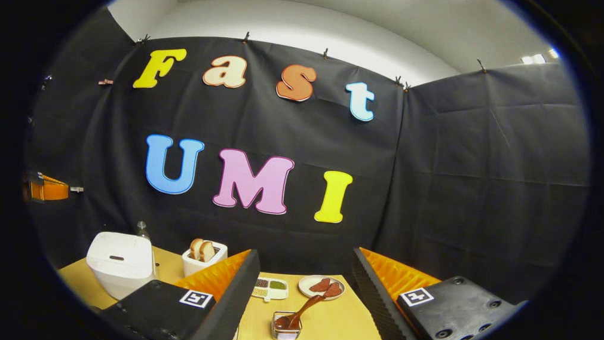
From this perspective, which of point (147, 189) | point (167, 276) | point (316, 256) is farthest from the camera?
point (316, 256)

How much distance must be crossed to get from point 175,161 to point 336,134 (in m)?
0.854

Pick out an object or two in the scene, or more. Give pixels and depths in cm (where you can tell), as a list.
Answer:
- wooden table [334,335]
- divided dish [270,288]: 61.3 cm
- small bottle [143,229]
- wooden spoon [304,309]: 39.4 cm
- small wire chopstick holder [285,333]
- white rice cooker [115,248]

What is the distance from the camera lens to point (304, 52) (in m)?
1.059

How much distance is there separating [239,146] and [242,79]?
1.397 ft

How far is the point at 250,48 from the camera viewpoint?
92.3 cm

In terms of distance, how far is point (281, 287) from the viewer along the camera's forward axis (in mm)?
634

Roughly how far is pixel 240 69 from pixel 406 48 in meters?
1.848

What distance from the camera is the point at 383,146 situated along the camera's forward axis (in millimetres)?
1103

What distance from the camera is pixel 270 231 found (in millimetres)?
882

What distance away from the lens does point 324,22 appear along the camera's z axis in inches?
48.27

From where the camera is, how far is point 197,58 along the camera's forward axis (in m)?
0.794

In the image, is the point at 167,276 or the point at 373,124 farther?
the point at 373,124

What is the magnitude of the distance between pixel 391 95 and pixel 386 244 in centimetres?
113.8

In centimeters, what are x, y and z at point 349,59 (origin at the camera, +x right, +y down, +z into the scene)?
(38.0, -101.2, 127.7)

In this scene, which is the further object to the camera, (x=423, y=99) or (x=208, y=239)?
(x=423, y=99)

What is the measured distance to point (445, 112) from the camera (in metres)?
0.850

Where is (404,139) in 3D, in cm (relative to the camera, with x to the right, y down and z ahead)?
(66.3, -22.0, 109.8)
